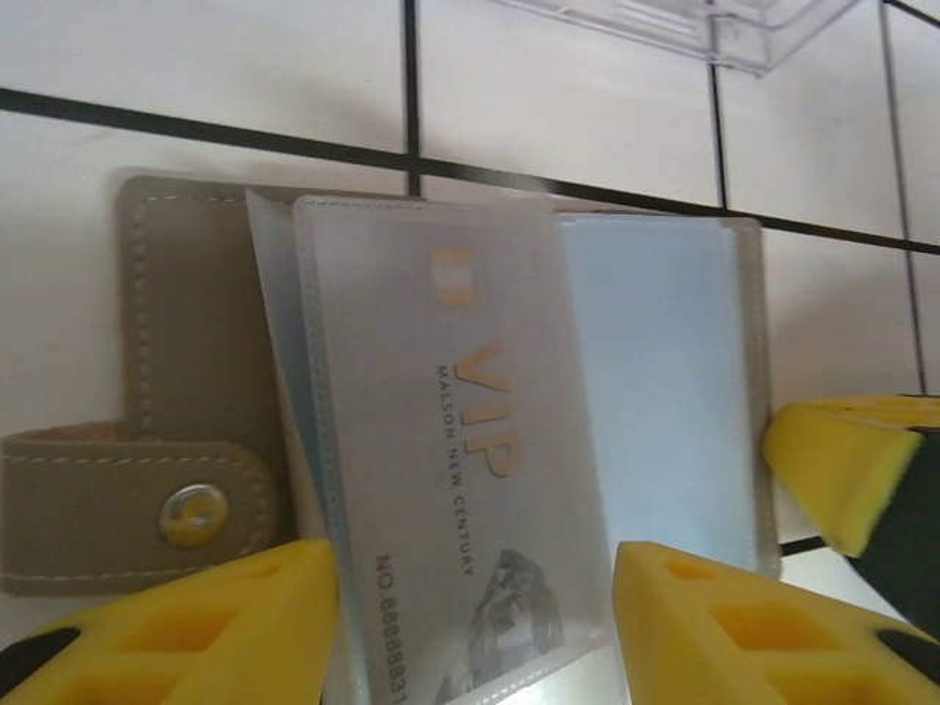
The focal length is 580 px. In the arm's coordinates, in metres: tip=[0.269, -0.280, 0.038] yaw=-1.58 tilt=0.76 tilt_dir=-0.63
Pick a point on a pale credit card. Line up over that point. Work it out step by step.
Pale credit card: pixel (438, 500)
Spot straight below the gripper: (455, 558)
Offset right in the picture ≈ -0.004 m
Offset up in the picture ≈ 0.010 m
Picture right, in the arm's axes = (cos(yaw), sin(yaw)) = (cos(-1.58), sin(-1.58)) = (-0.009, -1.000)
Picture up, in the arm's axes = (-sin(yaw), cos(yaw)) = (1.000, -0.009)
Move = offset right × picture right + offset up × picture up = -0.004 × (-0.009, -1.000) + 0.010 × (1.000, -0.009) = (0.010, 0.004) m
Target = tip + move = (0.269, -0.280) + (0.010, 0.004) = (0.279, -0.276) m
Distance to move = √(0.010² + 0.004²) = 0.011 m
Lined up before moving (within 0.02 m)? 0.011 < 0.02, so yes
